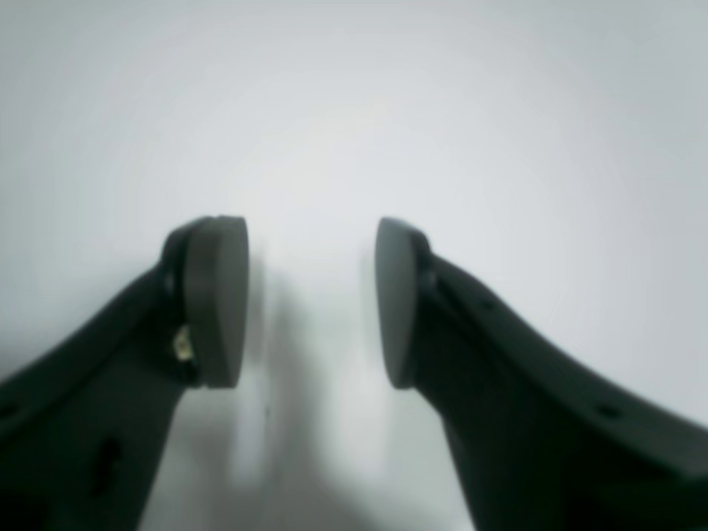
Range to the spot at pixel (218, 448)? 141 millimetres.
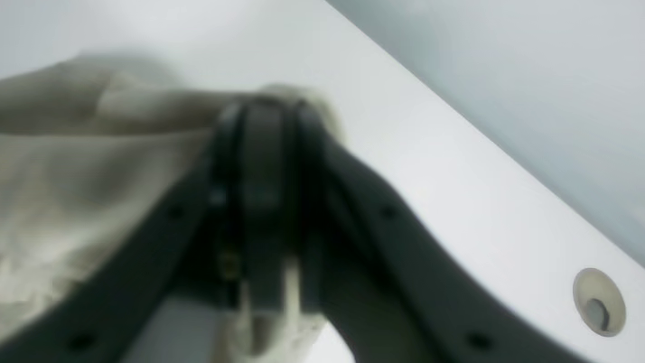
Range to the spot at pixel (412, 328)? 66 millimetres.
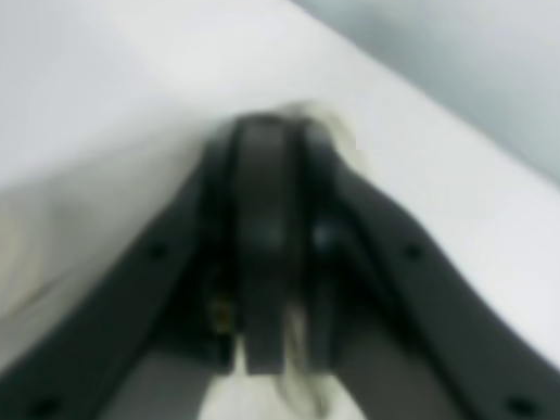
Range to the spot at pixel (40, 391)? 62 millimetres.
